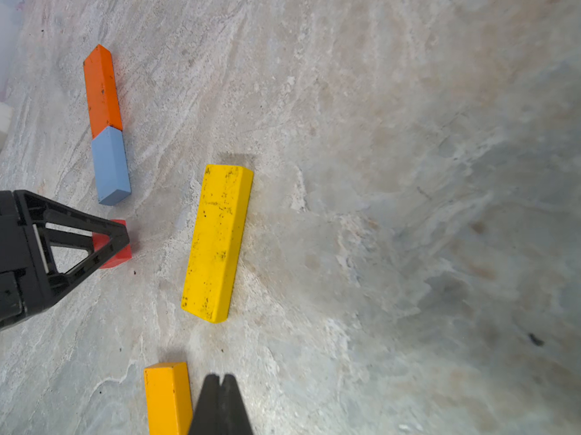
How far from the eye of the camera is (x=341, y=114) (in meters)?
0.17

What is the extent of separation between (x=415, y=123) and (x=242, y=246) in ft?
0.36

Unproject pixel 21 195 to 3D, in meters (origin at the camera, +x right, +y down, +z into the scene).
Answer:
(-0.148, -0.012, 0.133)

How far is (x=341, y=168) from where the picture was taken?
0.552 ft

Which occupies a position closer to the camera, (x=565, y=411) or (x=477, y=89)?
(x=565, y=411)

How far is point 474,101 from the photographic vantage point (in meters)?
0.15

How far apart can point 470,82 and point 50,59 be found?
43.8 cm

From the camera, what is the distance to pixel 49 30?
1.079 ft

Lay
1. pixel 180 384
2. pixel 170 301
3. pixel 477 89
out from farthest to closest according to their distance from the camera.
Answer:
pixel 170 301, pixel 180 384, pixel 477 89

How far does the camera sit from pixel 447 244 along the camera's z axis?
148 millimetres

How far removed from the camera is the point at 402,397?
14.5 centimetres

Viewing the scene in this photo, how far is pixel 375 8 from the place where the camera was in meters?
0.17

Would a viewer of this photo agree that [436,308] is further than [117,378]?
No

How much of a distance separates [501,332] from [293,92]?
14.7cm

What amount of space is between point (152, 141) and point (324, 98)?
0.466 ft

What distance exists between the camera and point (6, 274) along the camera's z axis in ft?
0.37

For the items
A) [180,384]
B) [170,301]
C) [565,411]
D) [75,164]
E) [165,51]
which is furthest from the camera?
[75,164]

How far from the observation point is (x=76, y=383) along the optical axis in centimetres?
22.9

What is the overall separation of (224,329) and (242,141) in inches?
4.55

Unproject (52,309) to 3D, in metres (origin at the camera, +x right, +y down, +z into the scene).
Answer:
(-0.247, 0.090, 0.257)

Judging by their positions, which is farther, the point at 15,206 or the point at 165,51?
the point at 165,51

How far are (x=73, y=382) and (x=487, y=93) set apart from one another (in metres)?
0.35

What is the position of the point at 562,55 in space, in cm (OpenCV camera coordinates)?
(10.2, -5.9, 14.4)
